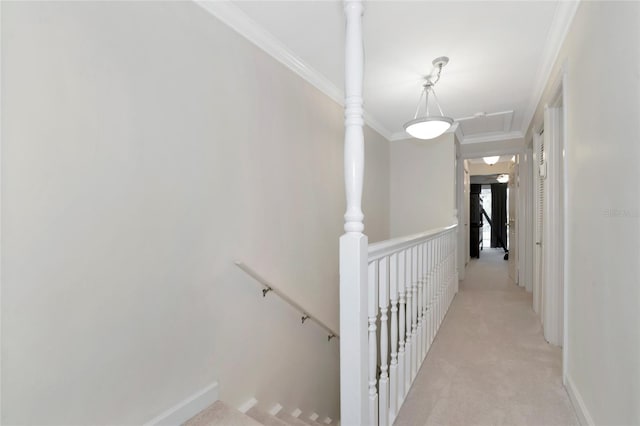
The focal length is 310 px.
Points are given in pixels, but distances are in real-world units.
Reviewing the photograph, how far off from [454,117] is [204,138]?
3.43m

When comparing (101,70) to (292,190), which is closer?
(101,70)

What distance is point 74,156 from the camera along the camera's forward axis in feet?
4.09

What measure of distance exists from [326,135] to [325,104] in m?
0.31

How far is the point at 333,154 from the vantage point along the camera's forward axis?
328cm

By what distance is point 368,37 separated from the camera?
7.38 feet

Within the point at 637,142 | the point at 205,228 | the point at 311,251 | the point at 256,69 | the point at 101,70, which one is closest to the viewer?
the point at 637,142

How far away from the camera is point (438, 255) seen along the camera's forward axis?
281 centimetres

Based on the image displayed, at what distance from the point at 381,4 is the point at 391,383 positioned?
7.25ft

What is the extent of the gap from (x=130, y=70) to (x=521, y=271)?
5.42 metres

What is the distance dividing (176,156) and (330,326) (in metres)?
2.20

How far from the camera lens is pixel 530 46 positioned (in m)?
2.37

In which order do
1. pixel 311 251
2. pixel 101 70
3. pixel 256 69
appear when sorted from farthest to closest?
1. pixel 311 251
2. pixel 256 69
3. pixel 101 70

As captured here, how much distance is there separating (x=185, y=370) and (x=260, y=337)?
0.60 m

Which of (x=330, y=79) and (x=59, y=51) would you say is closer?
(x=59, y=51)

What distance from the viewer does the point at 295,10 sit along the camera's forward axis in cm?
197

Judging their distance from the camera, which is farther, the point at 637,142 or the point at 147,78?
the point at 147,78

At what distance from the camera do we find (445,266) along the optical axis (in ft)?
10.6

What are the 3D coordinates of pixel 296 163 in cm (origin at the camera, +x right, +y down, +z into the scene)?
(-20, -42, 264)

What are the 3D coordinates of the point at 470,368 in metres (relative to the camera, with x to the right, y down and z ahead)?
(1.07, 1.11, 2.21)

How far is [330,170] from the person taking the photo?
3.21 m

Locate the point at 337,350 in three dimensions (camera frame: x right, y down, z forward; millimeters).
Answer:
(181, 1421, 3203)

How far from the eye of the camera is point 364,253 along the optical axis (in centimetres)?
126
